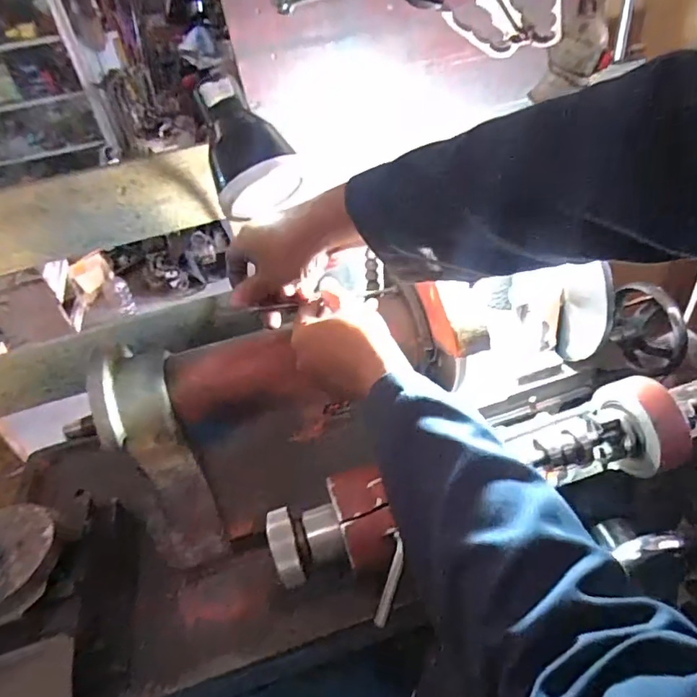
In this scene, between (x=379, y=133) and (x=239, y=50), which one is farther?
(x=379, y=133)

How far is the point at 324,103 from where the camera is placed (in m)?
0.668

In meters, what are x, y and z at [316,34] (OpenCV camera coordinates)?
(-0.038, -0.373, 0.587)

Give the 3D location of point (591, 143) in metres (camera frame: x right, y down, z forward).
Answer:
(0.144, -0.121, 0.292)

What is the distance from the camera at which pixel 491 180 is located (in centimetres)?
32.4

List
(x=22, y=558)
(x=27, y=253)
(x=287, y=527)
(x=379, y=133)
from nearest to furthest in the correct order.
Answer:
(x=287, y=527)
(x=22, y=558)
(x=27, y=253)
(x=379, y=133)

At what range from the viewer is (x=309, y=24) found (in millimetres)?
572

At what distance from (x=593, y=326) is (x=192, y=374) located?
0.445 meters

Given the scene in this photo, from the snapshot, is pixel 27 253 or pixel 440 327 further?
pixel 27 253

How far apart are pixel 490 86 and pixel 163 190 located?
1.553 feet

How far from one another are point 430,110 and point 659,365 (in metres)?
0.492

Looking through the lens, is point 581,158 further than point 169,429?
No

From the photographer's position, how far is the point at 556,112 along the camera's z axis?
0.990 ft

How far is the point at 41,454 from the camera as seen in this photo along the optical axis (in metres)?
0.751

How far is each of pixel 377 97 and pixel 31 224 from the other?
49.1 centimetres

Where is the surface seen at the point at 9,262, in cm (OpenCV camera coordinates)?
(-45.5, -11.5, 66.1)

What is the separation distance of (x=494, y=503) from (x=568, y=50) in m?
0.316

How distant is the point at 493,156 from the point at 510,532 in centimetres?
23.6

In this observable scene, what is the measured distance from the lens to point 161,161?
2.086 ft

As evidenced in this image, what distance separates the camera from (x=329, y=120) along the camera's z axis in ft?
2.267

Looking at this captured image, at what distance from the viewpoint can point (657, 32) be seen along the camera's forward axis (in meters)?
0.976

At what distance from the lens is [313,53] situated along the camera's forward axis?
0.607 metres

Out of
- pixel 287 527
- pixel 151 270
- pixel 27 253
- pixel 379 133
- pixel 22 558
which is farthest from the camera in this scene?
pixel 151 270
